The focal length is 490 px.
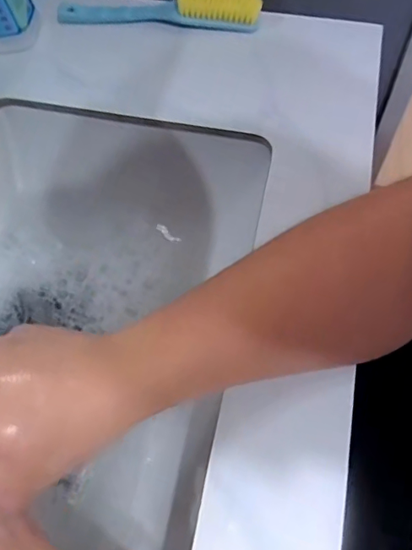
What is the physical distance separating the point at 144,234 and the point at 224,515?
28.0 cm

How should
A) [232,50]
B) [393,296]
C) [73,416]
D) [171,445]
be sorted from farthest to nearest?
[232,50], [171,445], [393,296], [73,416]

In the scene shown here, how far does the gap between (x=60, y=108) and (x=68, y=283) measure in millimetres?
180

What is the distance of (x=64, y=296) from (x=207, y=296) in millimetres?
234

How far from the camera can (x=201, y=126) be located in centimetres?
47.1

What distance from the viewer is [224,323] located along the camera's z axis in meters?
0.309

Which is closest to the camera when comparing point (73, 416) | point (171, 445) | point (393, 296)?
point (73, 416)

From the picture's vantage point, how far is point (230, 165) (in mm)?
477

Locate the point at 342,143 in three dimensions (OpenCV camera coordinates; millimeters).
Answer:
(129, -126, 451)

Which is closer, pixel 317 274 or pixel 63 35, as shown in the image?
pixel 317 274

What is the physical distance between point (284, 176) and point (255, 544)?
288mm

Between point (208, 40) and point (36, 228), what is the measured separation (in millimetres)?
278

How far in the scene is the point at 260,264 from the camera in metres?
0.324

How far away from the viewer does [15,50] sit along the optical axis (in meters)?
0.517

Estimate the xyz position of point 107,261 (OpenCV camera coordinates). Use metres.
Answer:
(-0.102, -0.017, 0.514)

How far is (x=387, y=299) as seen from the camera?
325 millimetres

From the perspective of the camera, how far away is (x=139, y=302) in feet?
1.644

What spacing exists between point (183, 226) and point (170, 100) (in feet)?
0.423

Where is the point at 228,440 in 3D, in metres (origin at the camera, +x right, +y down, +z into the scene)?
(0.016, 0.110, 0.353)

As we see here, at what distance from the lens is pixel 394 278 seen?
1.049ft

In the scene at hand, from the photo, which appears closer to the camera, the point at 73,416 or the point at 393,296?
the point at 73,416

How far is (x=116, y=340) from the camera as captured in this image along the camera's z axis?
311 millimetres
